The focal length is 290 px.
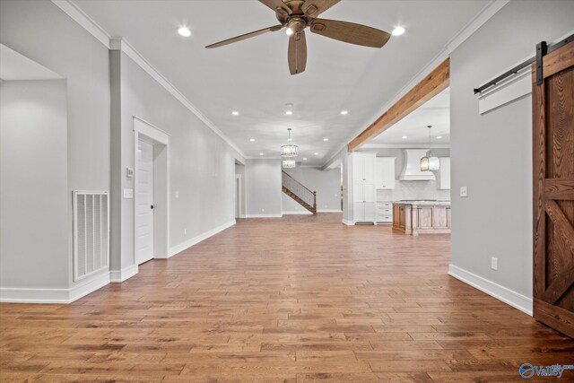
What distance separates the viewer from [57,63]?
9.59 ft

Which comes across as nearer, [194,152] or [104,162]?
[104,162]

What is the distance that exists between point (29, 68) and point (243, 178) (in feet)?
38.1

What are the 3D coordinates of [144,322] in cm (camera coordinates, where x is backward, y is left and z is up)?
(-251, 123, -114)

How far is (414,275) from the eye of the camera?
3.91 metres

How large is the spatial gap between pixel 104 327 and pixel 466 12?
4.70 m

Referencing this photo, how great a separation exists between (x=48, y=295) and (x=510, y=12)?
17.7ft

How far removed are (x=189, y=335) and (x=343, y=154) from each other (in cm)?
1042

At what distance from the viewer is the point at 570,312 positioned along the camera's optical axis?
2.15m

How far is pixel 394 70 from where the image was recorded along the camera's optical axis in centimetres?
464

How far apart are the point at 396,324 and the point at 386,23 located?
3.20 meters

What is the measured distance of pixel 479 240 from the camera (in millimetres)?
3312

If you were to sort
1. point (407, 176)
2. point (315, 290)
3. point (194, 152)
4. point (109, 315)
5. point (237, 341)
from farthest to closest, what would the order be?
1. point (407, 176)
2. point (194, 152)
3. point (315, 290)
4. point (109, 315)
5. point (237, 341)

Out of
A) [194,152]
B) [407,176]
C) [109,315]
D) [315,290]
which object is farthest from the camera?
[407,176]

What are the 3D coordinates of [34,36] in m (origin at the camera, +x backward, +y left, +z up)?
(-2.72, 2.38, 1.46)

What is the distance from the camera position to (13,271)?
2.96 m

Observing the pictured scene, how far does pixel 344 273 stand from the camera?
4.05m

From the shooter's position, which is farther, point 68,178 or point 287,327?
point 68,178

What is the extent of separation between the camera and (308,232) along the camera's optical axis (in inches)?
337

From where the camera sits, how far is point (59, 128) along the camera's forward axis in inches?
117

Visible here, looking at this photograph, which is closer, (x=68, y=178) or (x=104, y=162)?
(x=68, y=178)

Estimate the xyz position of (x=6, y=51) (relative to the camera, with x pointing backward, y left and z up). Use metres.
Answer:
(-2.50, 2.42, 1.21)

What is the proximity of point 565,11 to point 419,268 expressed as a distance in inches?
129
